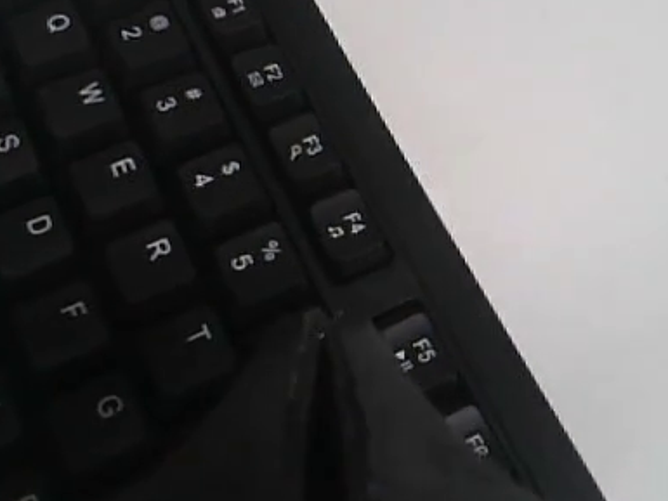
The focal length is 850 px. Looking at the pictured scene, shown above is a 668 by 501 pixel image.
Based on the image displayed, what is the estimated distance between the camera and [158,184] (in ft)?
0.582

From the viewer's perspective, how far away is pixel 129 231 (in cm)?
17.3

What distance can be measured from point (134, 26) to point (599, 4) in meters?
0.125

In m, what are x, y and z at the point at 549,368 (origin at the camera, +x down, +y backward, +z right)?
(0.026, -0.195, 0.048)

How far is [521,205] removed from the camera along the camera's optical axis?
0.208 m

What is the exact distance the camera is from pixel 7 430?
156mm

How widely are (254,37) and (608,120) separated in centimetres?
9.3

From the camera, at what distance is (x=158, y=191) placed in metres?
0.175

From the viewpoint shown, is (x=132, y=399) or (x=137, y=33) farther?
(x=137, y=33)

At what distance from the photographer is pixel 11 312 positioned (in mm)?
164

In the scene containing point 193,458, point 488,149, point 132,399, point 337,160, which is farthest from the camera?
point 488,149

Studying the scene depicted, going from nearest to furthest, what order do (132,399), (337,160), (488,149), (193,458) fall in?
(193,458) < (132,399) < (337,160) < (488,149)

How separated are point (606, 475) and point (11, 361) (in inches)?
4.87

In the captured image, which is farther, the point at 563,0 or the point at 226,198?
the point at 563,0

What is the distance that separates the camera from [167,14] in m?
0.188

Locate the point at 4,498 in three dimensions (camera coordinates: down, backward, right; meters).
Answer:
(0.043, -0.153, -0.058)

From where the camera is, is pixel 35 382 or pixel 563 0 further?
pixel 563 0

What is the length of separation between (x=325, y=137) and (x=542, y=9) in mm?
84

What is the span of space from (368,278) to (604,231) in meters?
0.067

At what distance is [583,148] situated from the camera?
0.215 metres

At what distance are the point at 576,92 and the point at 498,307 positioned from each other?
63mm

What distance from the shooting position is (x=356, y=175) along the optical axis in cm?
18.2

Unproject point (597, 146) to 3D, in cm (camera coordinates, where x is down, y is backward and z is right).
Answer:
(-2.6, -21.5, 6.6)
